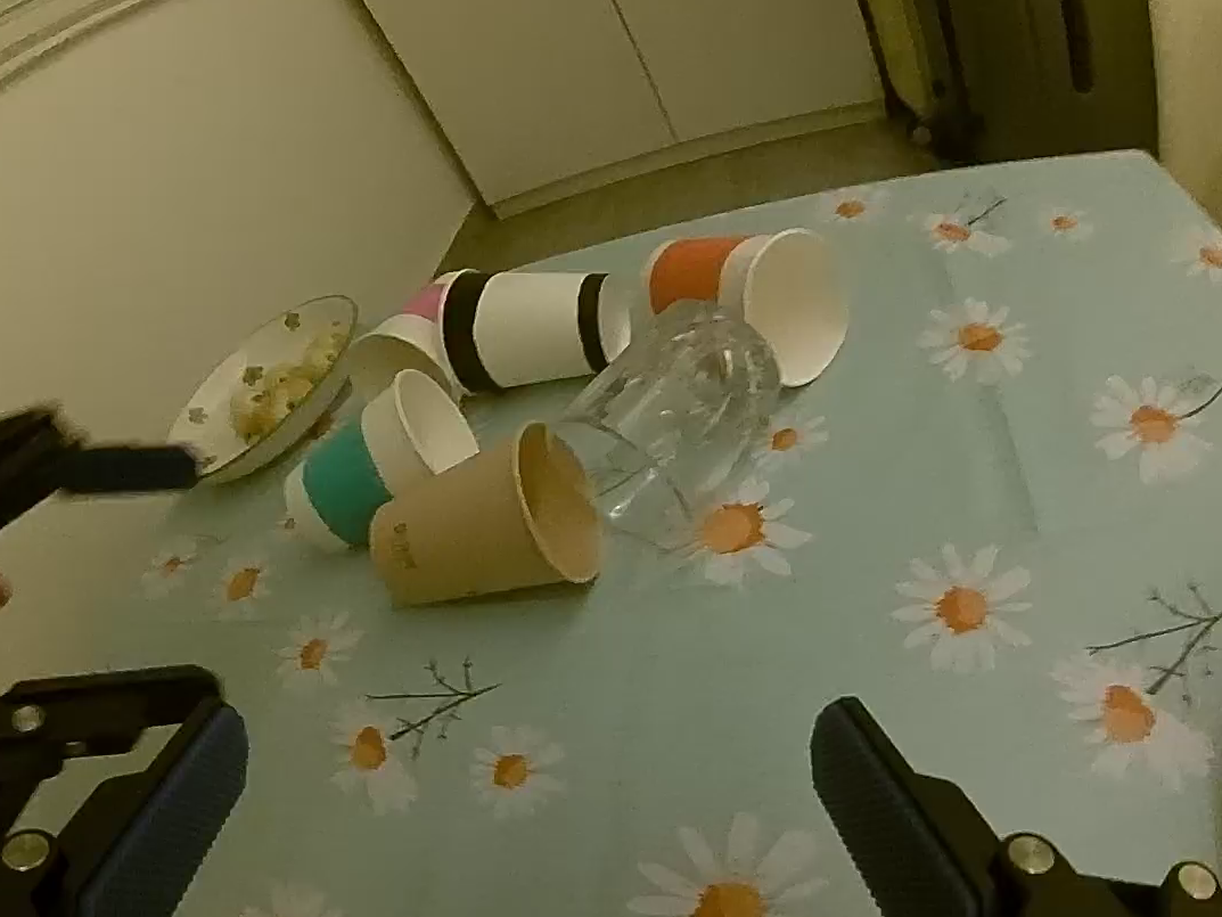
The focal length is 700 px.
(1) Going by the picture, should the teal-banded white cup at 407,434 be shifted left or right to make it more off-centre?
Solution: left
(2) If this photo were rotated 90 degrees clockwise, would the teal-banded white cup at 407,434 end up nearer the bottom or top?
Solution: top
